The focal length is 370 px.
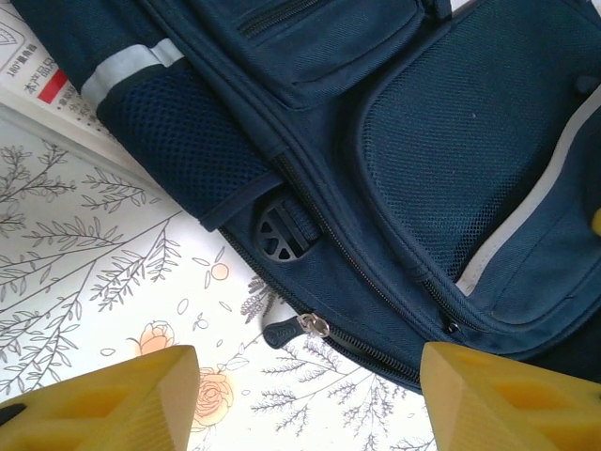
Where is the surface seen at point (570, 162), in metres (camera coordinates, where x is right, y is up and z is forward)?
(0.164, 0.039, 0.223)

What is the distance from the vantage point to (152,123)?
0.151 meters

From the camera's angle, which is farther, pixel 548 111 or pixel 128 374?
pixel 548 111

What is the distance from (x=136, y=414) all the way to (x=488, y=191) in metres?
0.196

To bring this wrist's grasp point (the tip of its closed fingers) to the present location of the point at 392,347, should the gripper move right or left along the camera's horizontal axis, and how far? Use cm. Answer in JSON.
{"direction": "right", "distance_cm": 4.1}

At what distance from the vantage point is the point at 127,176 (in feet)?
0.616

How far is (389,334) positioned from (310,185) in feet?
0.273

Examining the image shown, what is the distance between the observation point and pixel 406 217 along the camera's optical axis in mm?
175

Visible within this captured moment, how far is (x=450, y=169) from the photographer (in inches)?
7.50

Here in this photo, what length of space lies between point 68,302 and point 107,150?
75 millimetres

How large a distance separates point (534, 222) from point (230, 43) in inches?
7.23

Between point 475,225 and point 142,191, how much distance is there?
17.6cm

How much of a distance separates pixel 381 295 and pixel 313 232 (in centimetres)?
4.6

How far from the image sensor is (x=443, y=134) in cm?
19.2

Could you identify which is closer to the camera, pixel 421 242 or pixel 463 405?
pixel 463 405

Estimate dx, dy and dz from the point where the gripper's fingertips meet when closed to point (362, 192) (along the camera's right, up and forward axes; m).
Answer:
(0.025, 0.050, 0.076)

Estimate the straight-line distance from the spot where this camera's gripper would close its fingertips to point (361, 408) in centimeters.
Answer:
14.5

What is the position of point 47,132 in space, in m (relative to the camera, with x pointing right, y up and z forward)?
(-0.126, 0.046, 0.178)

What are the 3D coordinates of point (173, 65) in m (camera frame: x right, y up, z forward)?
(-0.057, 0.070, 0.158)

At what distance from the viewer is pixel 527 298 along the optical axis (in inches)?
7.84

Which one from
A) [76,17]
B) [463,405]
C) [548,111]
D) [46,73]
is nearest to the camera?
[463,405]

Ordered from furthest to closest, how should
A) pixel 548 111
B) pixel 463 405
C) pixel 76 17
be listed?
pixel 548 111 → pixel 76 17 → pixel 463 405

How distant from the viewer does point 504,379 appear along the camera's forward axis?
0.070 m

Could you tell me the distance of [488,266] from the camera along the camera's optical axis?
18.9cm

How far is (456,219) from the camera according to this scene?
0.188m

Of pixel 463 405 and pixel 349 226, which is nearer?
pixel 463 405

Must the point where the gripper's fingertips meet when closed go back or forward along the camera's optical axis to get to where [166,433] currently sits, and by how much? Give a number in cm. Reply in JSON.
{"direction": "back", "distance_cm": 2.0}
